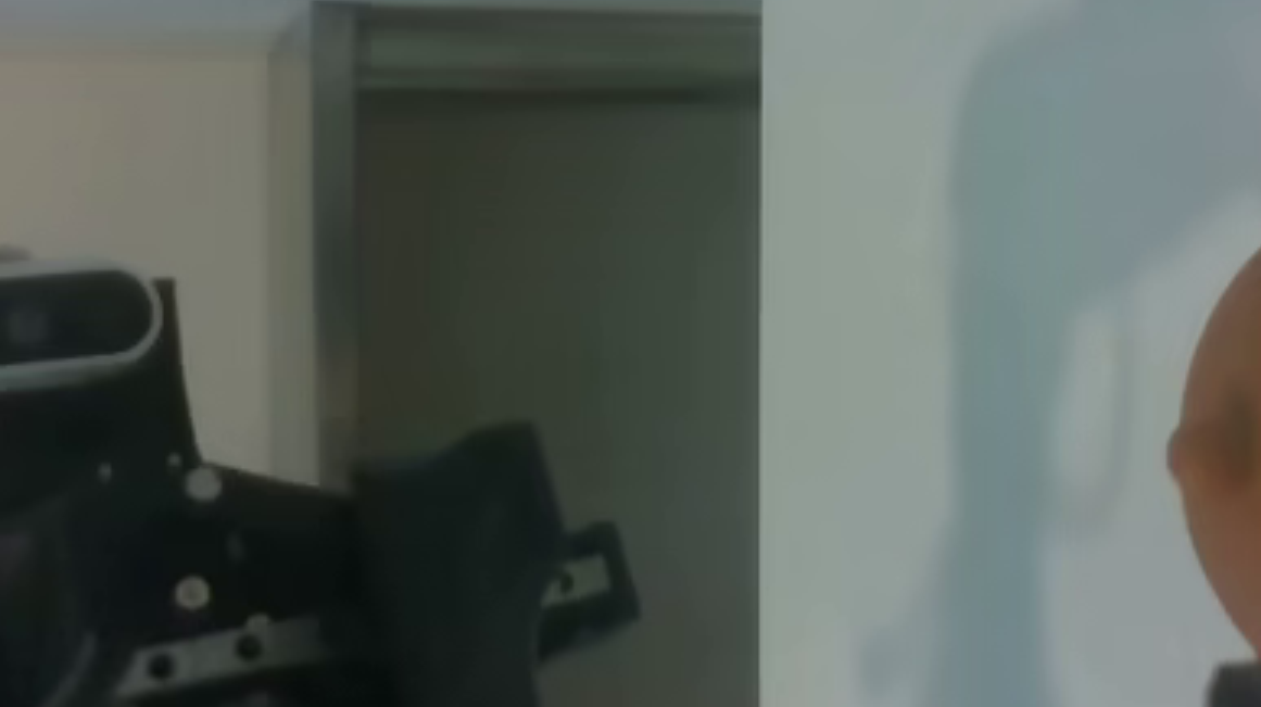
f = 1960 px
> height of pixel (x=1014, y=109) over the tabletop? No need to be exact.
It's 0 millimetres up.
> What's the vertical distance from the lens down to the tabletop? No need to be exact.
It's 260 millimetres up.
